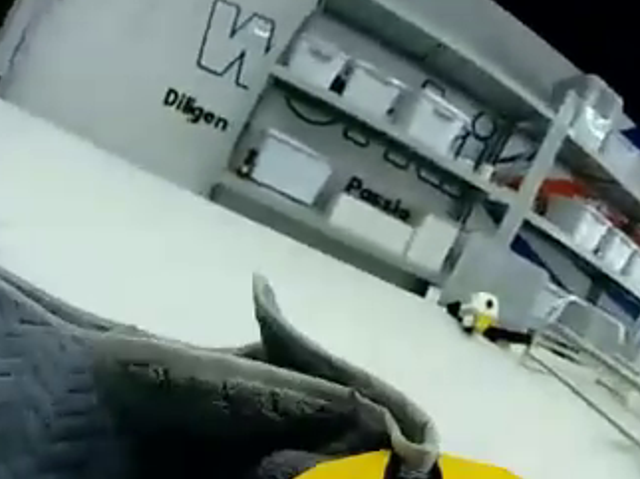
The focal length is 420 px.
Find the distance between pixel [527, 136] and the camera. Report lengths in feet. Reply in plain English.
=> It's about 9 ft away.
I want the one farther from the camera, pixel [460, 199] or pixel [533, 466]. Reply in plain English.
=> Pixel [460, 199].
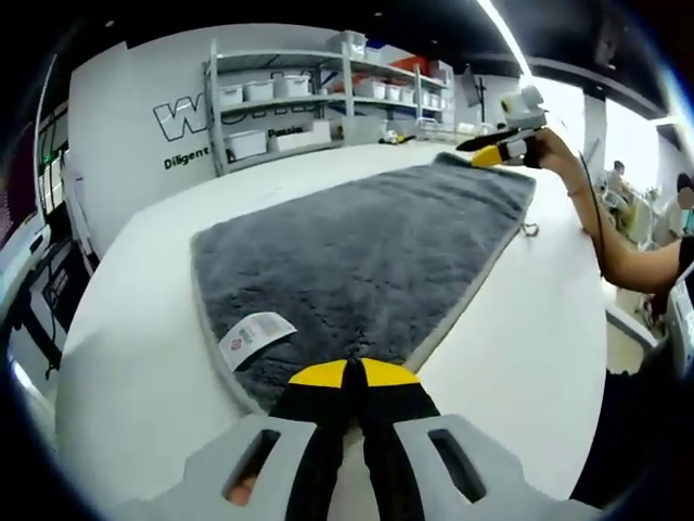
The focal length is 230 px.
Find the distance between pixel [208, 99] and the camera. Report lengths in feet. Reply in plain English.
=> It's about 5 ft away.
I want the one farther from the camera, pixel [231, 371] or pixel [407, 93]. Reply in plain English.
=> Pixel [407, 93].
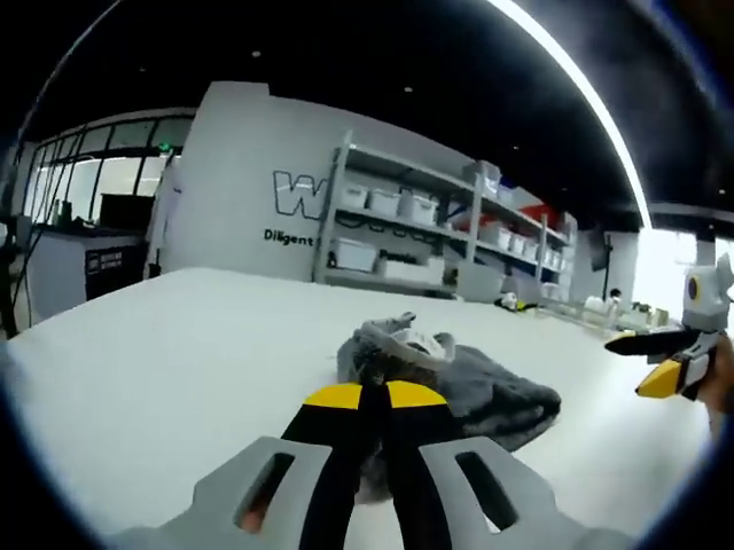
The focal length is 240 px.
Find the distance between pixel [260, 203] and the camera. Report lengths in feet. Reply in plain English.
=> It's about 7 ft away.
